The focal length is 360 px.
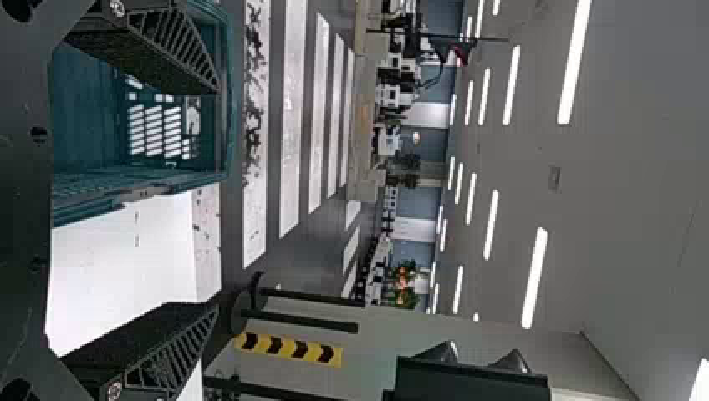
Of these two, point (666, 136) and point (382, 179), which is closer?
point (666, 136)

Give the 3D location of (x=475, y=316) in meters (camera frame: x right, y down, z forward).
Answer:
(2.263, 2.210, 6.762)

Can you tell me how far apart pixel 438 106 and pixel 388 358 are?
12.385 meters

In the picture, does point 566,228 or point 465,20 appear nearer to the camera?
point 566,228

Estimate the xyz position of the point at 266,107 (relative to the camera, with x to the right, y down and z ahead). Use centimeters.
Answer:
(-67.3, -69.8, 277.4)

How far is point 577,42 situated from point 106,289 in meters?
4.385

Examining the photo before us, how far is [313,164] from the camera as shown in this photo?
13.971ft

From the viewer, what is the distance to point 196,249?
2.041 m

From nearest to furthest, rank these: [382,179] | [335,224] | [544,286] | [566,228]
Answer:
[566,228]
[544,286]
[335,224]
[382,179]

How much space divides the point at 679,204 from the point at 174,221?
263.9 centimetres

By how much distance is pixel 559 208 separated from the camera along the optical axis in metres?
3.711

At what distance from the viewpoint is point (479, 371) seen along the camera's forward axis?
67.89 inches

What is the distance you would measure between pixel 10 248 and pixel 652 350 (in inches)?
116.21

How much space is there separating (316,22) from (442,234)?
994.4 cm

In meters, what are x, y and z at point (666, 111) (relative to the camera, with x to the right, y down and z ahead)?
(1.973, -0.557, 2.275)

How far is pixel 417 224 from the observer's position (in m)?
14.564

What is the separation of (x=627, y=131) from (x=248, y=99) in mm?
2765

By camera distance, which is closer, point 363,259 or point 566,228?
point 566,228

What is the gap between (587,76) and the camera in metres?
3.393

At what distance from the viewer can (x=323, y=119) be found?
4.514 metres

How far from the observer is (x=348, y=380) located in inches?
99.33

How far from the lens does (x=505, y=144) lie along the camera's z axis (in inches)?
240.41

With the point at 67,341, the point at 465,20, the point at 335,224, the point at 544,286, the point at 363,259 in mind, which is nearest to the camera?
the point at 67,341
